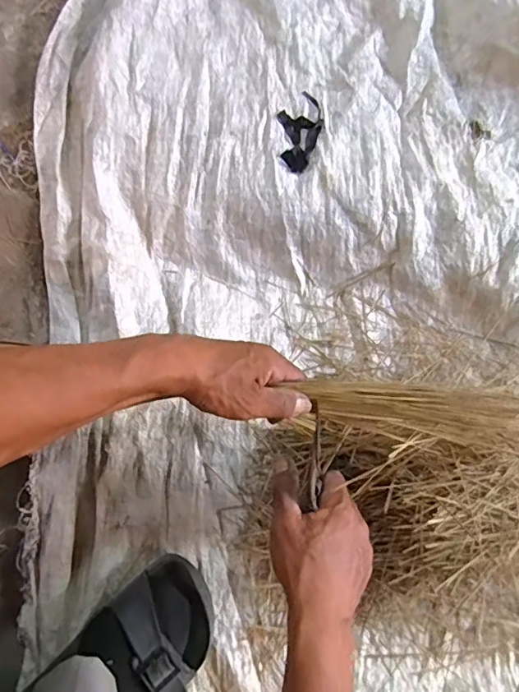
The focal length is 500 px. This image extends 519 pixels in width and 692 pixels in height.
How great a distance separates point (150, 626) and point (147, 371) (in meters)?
0.294

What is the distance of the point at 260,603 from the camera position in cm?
53.3

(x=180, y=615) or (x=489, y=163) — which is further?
(x=489, y=163)

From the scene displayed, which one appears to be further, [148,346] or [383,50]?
[383,50]

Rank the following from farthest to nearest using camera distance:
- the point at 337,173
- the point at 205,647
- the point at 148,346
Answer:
the point at 337,173, the point at 205,647, the point at 148,346

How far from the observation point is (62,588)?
51.8 cm

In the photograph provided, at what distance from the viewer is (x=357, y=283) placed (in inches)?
23.96

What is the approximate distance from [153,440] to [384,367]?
0.917 ft

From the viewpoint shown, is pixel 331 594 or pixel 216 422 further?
pixel 216 422

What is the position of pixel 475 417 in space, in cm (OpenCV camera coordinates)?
(19.4, 6.4, 44.8)

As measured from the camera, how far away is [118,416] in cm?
56.0

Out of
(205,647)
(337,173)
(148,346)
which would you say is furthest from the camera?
(337,173)

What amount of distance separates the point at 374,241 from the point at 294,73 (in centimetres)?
22.4

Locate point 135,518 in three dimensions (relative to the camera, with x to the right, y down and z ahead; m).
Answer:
(-0.133, 0.185, 0.537)

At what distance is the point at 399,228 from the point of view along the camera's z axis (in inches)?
22.48

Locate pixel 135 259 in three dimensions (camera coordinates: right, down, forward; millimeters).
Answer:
(-144, -100, 580)

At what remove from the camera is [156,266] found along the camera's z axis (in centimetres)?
60.1

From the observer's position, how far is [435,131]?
0.589 m

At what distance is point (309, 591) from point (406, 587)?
0.184 metres

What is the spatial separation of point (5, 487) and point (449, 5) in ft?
2.567

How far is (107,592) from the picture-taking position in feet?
1.730

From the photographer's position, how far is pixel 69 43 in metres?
0.587

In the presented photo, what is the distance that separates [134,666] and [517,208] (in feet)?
2.052
